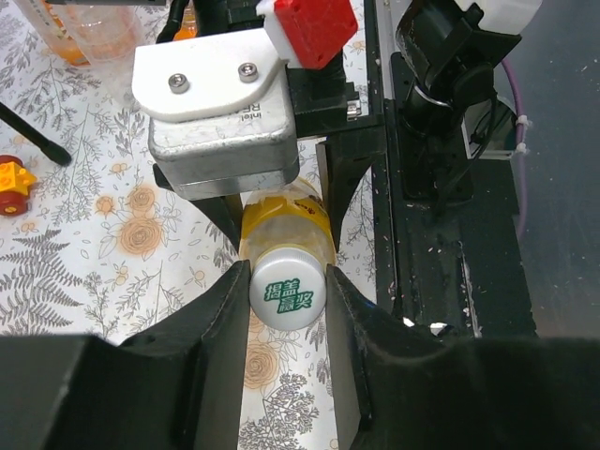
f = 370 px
**With the point at (215, 299) as zero, what's the depth of the point at (510, 270)? Answer in a sentence.**
From the camera, the point at (510, 270) is more distant than the point at (215, 299) by 10 inches.

**which is nearer, the point at (64, 270) or the point at (301, 289)
Answer in a sentence.**
Of the two, the point at (64, 270) and the point at (301, 289), the one nearest the camera is the point at (301, 289).

**Relative to the point at (400, 262), how far back does the point at (550, 71) sit? Answer in a sentence.**
Relative to the camera, the point at (550, 71) is deeper than the point at (400, 262) by 3 inches.

**Along the viewing direction, how far away is the point at (215, 170)? Answer in a sentence.**
Relative to the camera, the point at (215, 170) sits at a depth of 4 inches.

